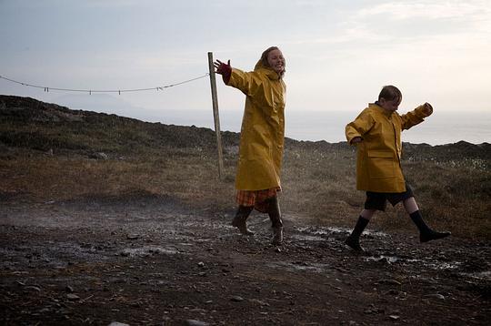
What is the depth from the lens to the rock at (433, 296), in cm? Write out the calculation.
Opposite edges: (424, 295), (444, 298)
Physical span across the line of sight ≈ 19.6 cm
Span in pixels = √((444 - 424)² + (298 - 295)²) = 20 px
Focal length ≈ 490 px
Distance = focal length · physical span / span in pixels = 490 · 19.6 / 20 = 480.2 cm
